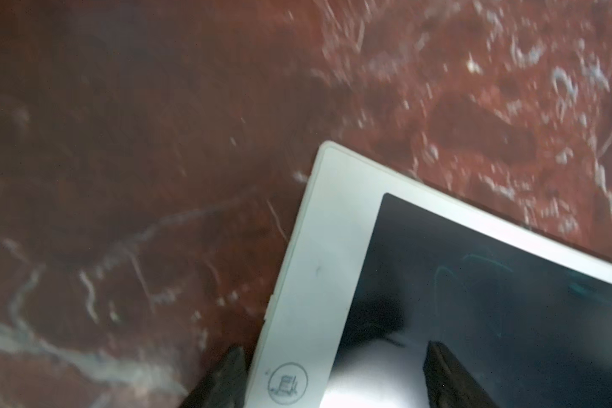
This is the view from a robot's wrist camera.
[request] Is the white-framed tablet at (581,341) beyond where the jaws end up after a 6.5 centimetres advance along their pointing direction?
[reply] no
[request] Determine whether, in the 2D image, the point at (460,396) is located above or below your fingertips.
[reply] below
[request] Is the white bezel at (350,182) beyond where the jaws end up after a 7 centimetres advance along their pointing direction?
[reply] no
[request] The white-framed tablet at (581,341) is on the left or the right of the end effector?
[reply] right
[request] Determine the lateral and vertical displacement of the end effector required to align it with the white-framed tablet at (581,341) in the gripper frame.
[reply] right: 11.3 centimetres / down: 2.9 centimetres
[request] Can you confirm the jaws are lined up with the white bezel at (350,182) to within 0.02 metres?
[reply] no
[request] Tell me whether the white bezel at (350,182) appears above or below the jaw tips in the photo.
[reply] above
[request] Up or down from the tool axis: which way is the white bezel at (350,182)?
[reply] up
